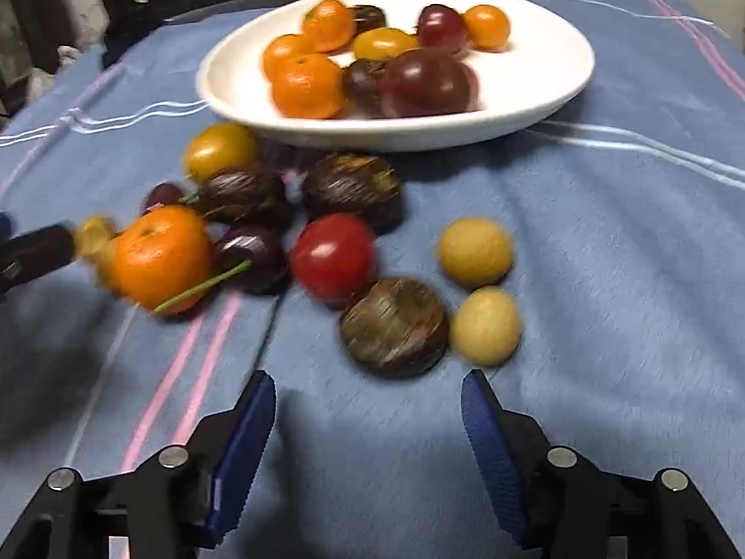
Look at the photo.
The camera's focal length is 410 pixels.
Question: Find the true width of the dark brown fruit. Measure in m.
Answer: about 0.034 m

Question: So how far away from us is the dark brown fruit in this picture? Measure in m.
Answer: about 0.124 m

